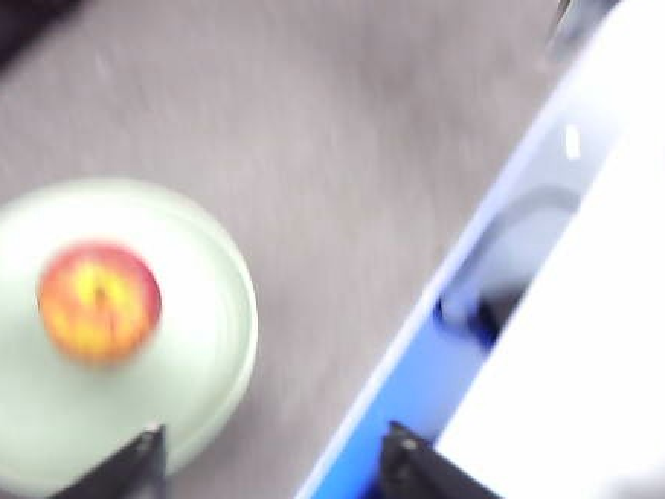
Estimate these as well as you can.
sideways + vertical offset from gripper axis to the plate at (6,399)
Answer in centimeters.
Left by 16.3 cm; down by 12.9 cm
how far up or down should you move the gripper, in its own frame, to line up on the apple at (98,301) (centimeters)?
Down by 6.0 cm
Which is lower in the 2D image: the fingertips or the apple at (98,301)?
The fingertips
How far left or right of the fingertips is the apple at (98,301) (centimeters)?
Left by 9.8 cm
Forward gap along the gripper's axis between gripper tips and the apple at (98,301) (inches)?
Approx. 9.7 in
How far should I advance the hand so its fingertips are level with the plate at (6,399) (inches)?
Approx. 10.3 in
